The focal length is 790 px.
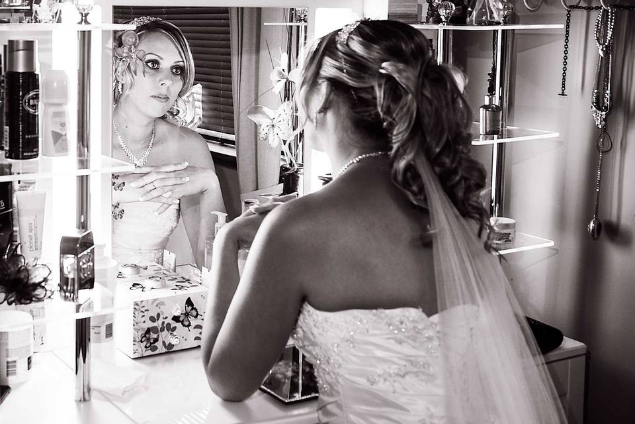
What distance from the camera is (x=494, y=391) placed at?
1.42 meters

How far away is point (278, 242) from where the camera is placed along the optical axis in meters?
1.29

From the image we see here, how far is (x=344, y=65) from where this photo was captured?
1351mm

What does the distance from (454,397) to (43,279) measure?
0.84m

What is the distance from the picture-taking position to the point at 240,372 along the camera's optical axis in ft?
4.62

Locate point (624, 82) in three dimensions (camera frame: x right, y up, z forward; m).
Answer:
(0.87, 0.36, 2.23)

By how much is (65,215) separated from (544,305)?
151 cm

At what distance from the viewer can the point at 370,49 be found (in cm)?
134

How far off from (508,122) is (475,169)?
47.3 inches

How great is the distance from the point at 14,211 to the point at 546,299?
5.39ft

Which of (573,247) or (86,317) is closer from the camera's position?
(86,317)

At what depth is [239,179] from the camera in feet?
6.93

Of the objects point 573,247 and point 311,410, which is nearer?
point 311,410

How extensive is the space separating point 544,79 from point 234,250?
133 centimetres

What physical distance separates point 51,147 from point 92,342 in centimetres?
56

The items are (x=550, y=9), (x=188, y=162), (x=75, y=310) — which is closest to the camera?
(x=75, y=310)

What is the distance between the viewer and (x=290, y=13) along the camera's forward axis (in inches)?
82.5

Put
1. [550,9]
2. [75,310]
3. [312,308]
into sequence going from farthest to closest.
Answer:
[550,9], [75,310], [312,308]

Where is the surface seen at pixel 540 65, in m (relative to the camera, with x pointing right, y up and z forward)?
(0.69, 0.45, 2.44)

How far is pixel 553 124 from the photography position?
8.00 feet

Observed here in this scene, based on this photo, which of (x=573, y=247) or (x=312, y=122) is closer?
(x=312, y=122)

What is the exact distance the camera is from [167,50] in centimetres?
192

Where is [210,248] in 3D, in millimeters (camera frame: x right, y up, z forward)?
(-276, -93, 2043)
